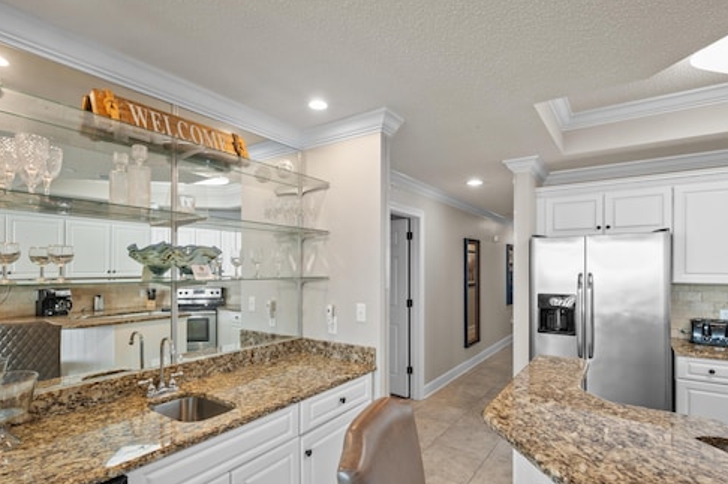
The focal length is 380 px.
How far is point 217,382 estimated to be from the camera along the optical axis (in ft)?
6.67

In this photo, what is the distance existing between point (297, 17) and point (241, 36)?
30 cm

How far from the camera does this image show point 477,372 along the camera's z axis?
551cm

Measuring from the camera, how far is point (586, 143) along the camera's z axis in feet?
10.7

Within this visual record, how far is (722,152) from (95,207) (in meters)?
4.42

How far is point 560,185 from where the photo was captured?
378 centimetres

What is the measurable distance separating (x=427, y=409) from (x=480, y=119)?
3021mm

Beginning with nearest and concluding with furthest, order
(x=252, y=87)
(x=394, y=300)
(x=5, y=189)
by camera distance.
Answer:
(x=5, y=189)
(x=252, y=87)
(x=394, y=300)

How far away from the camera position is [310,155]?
9.47ft

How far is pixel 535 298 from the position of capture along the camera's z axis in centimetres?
327

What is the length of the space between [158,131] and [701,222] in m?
3.80

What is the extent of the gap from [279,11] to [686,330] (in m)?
3.82

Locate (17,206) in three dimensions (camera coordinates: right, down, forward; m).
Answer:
(-1.36, -0.14, 1.52)

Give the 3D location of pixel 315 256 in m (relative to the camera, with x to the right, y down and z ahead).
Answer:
(-0.36, 0.12, 2.83)

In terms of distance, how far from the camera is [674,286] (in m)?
3.29

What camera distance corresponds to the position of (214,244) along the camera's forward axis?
2.30 m

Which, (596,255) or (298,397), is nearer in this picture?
(298,397)

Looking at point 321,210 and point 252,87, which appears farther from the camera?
point 321,210

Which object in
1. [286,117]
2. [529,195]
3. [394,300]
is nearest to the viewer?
[286,117]

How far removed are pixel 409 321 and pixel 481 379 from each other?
1591 mm

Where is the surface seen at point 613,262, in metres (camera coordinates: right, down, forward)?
(1.92, 0.17, 2.96)

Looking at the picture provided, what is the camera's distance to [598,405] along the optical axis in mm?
1376

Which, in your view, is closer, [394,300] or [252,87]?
[252,87]
